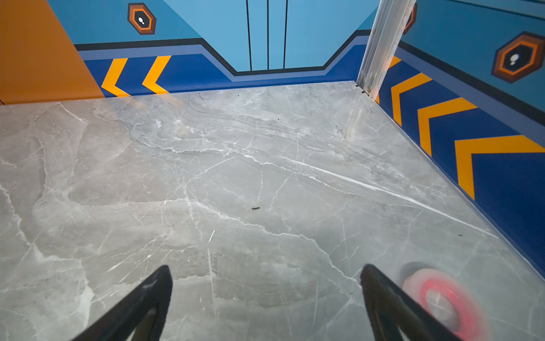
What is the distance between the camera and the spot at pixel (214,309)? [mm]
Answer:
149 mm
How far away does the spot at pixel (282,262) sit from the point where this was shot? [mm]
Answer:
171 mm
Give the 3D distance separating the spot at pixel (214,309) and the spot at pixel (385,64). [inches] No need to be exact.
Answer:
19 in
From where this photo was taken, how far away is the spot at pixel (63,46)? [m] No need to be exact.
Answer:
0.35 m
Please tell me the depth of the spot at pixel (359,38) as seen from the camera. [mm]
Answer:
396 mm
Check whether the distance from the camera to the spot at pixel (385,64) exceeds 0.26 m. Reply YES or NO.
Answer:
YES
